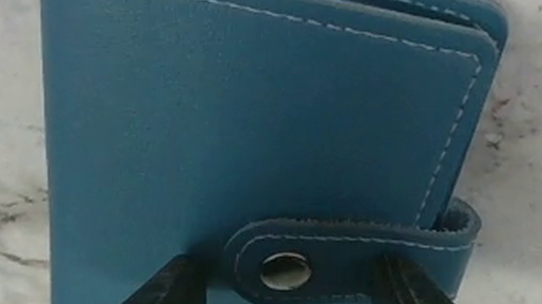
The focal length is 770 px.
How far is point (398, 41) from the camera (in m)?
0.119
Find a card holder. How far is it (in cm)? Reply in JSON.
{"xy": [272, 71], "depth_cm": 12.2}
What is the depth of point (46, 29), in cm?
12.3
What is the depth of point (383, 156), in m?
0.131
